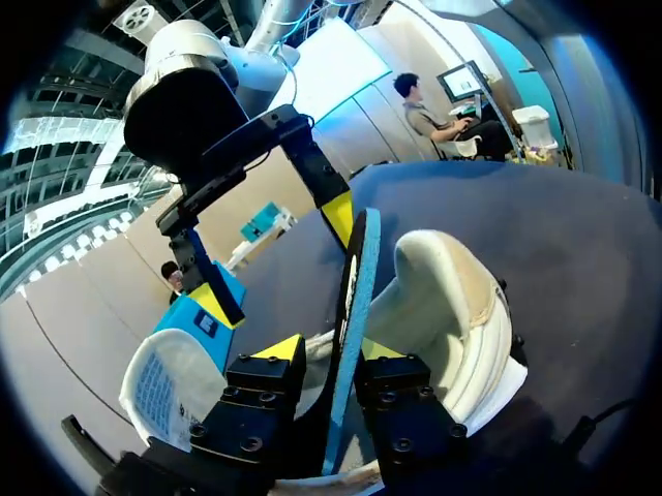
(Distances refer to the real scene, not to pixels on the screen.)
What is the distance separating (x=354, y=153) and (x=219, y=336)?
1989 mm

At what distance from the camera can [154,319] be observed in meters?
1.591

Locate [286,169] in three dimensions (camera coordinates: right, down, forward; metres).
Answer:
(-0.446, -0.867, 2.129)

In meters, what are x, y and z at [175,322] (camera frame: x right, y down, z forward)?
(-0.283, 0.128, 0.316)

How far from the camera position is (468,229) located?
23.4cm

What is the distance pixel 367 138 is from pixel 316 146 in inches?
81.00

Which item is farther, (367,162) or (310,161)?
(367,162)

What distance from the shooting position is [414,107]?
1417 mm

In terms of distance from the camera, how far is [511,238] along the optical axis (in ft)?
0.573

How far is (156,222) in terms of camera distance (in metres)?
0.130

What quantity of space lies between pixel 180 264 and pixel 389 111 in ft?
6.954

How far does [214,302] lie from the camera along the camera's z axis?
4.94 inches

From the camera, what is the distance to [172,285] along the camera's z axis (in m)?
1.761

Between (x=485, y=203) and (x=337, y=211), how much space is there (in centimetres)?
25.0

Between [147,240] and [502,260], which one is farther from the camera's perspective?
[147,240]

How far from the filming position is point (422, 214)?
335 millimetres

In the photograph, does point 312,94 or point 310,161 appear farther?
point 312,94

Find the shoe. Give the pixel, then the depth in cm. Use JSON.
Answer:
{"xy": [455, 310], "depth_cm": 7.0}

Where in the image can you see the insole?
(351, 300)
